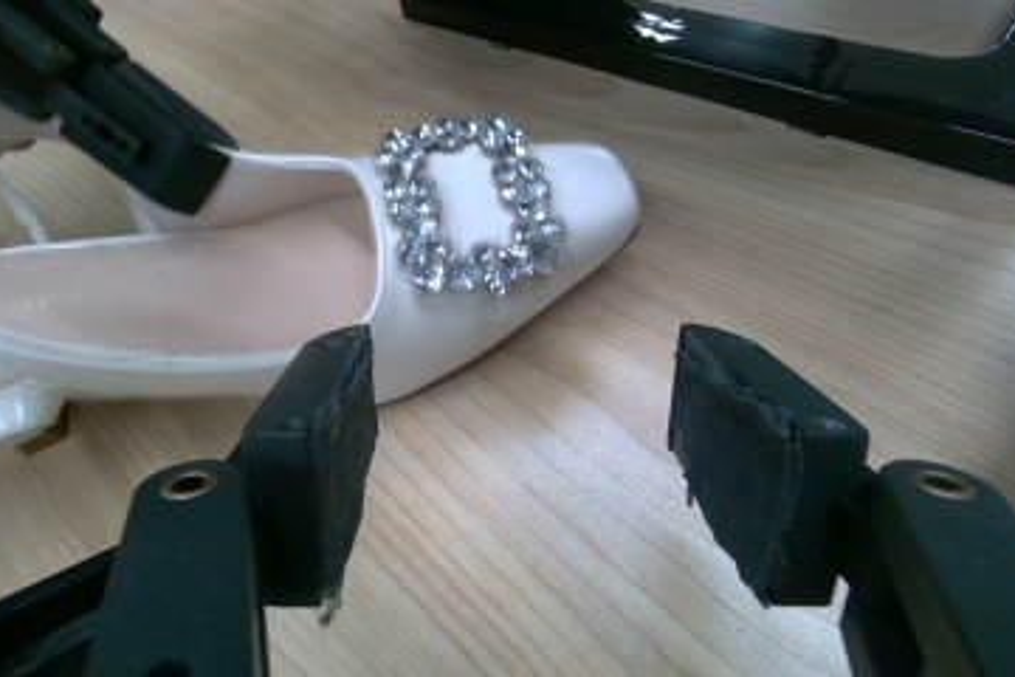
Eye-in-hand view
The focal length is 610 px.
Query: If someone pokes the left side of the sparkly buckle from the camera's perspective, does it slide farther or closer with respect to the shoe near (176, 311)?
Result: farther
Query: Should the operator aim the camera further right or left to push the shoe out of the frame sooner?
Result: right
